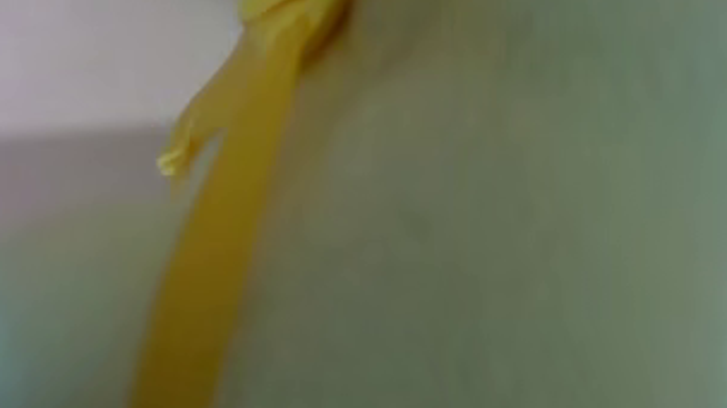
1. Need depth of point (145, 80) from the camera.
17.2 cm.
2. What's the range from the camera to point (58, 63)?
17.2 cm.
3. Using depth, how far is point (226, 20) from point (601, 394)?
12.5 cm.
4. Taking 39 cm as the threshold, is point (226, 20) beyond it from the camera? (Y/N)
N.
